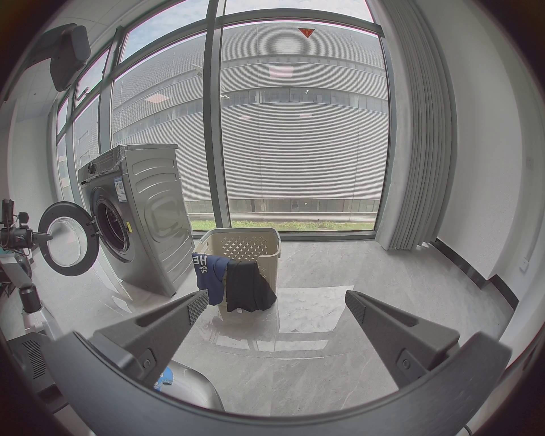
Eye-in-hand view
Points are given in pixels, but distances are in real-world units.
the spot at (x=328, y=92) distance from the spot at (x=343, y=287):
137.6 centimeters
farthest of the spot at (x=343, y=287) and the spot at (x=325, y=255):
the spot at (x=325, y=255)
range to the spot at (x=229, y=203):
128.1 centimeters
camera depth of the spot at (x=354, y=110):
91.2 centimeters
